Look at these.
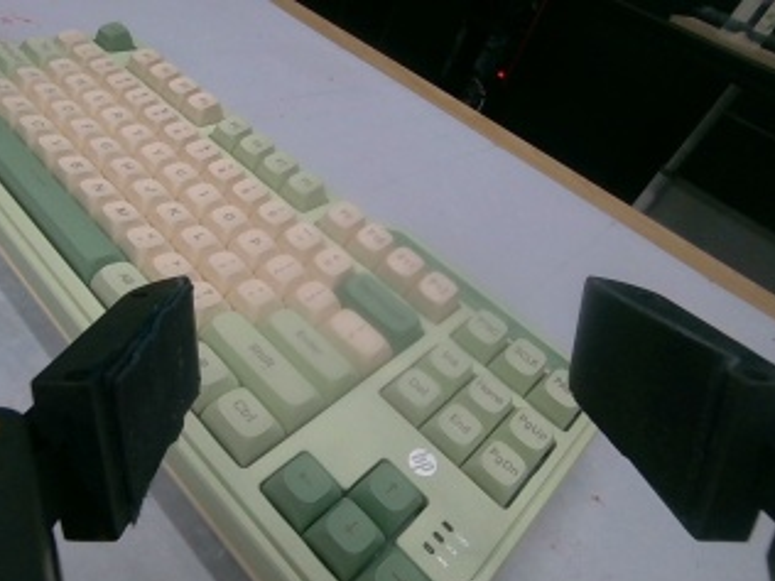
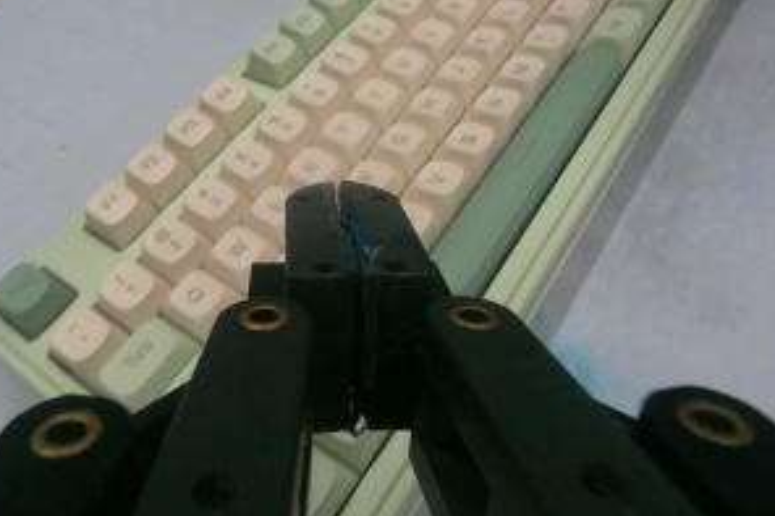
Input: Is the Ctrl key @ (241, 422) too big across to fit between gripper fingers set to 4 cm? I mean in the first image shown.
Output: No.
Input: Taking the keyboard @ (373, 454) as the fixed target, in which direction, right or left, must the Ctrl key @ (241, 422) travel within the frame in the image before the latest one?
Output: Right.
